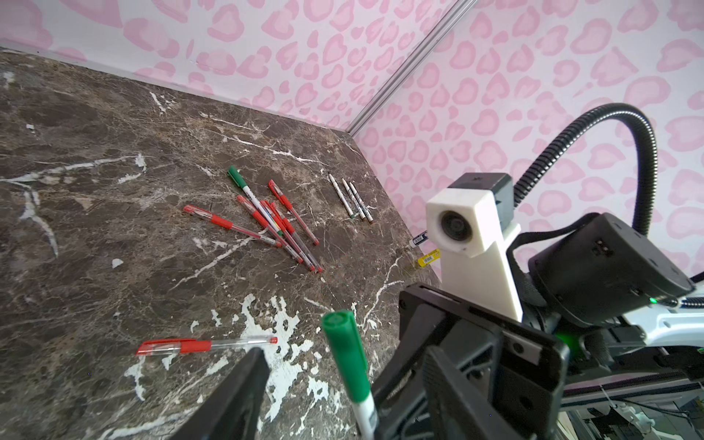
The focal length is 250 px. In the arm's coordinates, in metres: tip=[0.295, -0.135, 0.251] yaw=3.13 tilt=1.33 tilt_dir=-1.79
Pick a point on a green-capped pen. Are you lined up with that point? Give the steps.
Green-capped pen: at (244, 186)
Going straight down, the gripper lands at: (333, 365)
Gap right in the picture: about -0.022 m
Gap up in the picture: about 0.312 m
Picture right, in the arm's axes = (cos(yaw), sin(yaw)) = (cos(3.13), sin(3.13)) = (-1.000, 0.012)
Picture up, in the arm's axes = (-sin(yaw), cos(yaw)) = (-0.012, -1.000)
Move = gap right * picture right + gap up * picture up = -0.022 * (-1.000, 0.012) + 0.312 * (-0.012, -1.000) = (0.018, -0.312) m
New position = tip + move = (0.295, -0.135) + (0.018, -0.312) = (0.313, -0.447) m
Length of the move = sqrt(0.018^2 + (-0.312)^2) = 0.313 m
Lined up (within 0.02 m)? 0.313 >= 0.02, so no
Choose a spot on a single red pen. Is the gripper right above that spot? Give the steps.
Single red pen: at (205, 345)
Going straight down, the gripper lands at: (333, 365)
Gap right in the picture: about 0.006 m (measured in the arm's xy plane; from this camera angle, the point appears left of the landing spot)
Gap up in the picture: about 0.071 m
Picture right, in the arm's axes = (cos(yaw), sin(yaw)) = (cos(3.13), sin(3.13)) = (-1.000, 0.012)
Picture up, in the arm's axes = (-sin(yaw), cos(yaw)) = (-0.012, -1.000)
Move = gap right * picture right + gap up * picture up = 0.006 * (-1.000, 0.012) + 0.071 * (-0.012, -1.000) = (-0.007, -0.071) m
New position = tip + move = (0.295, -0.135) + (-0.007, -0.071) = (0.288, -0.206) m
Length of the move = sqrt((-0.007)^2 + (-0.071)^2) = 0.071 m
Lined up (within 0.02 m)? 0.071 >= 0.02, so no
